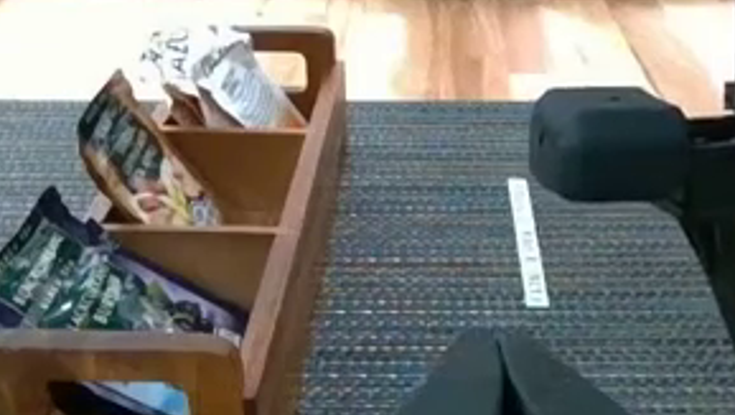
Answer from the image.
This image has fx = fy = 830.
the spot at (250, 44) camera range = 39.3 centimeters
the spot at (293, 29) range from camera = 43.1 centimeters
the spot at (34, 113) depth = 50.4 centimeters
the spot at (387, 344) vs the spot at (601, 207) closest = The spot at (387, 344)
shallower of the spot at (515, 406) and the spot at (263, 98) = The spot at (515, 406)
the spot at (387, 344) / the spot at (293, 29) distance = 19.0 centimeters
